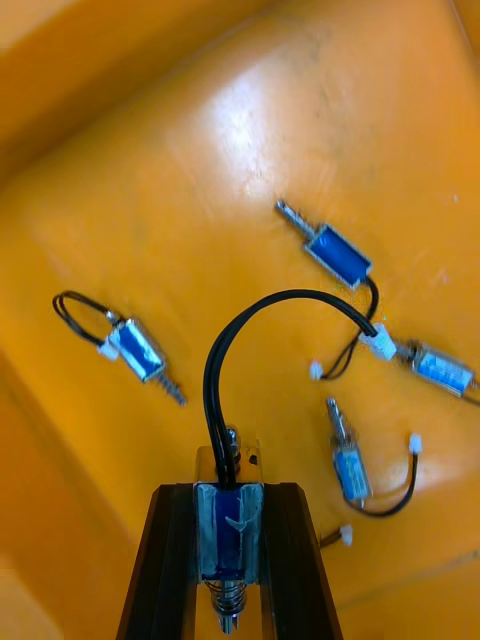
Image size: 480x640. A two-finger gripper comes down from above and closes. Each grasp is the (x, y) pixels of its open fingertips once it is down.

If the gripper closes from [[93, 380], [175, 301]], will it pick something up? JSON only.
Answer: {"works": true}

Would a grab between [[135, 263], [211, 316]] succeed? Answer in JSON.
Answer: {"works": false, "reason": "misses"}

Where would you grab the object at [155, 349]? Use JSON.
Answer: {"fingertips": [[109, 369], [156, 306]]}

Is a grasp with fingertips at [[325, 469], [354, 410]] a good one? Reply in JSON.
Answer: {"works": false, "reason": "slips"}

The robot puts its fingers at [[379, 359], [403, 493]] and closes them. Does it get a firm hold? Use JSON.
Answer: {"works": false, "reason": "misses"}

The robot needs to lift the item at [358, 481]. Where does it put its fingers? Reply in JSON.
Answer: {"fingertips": [[306, 450], [374, 430]]}

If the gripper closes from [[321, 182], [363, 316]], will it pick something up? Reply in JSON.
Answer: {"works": false, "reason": "blocked"}

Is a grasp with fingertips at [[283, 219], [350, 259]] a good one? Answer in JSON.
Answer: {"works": false, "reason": "too_narrow"}

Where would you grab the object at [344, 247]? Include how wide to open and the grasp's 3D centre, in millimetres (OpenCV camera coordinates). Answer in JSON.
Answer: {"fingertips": [[291, 270], [344, 208]], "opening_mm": 38, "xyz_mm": [41, -33, 186]}

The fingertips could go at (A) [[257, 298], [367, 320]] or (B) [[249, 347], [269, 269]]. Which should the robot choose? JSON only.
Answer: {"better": "B", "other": "finger_hits_object"}

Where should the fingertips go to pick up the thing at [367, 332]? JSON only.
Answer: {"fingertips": [[217, 294], [407, 334]]}

